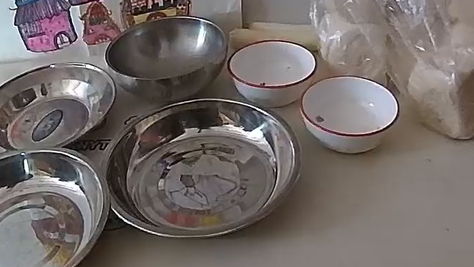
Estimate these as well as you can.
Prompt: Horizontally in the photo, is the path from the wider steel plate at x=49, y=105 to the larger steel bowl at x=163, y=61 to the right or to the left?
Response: right

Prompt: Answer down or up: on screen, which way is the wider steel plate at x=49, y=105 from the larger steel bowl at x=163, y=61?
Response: down

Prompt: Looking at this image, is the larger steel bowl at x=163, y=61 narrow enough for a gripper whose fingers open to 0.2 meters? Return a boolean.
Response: true

